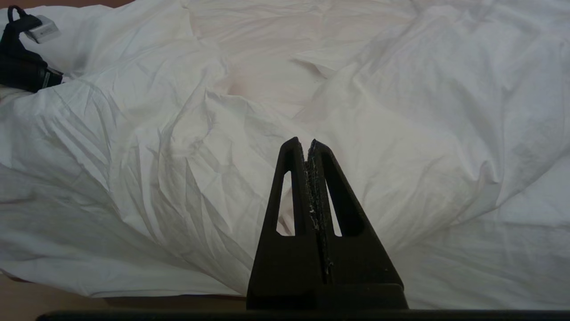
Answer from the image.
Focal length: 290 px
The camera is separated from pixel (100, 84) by 41.5 centimeters.
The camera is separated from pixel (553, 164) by 36.4 centimeters.
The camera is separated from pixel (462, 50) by 37.8 centimeters.
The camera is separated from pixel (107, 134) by 37.0 centimeters.
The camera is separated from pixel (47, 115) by 38.4 centimeters.
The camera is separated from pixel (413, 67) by 38.5 centimeters.
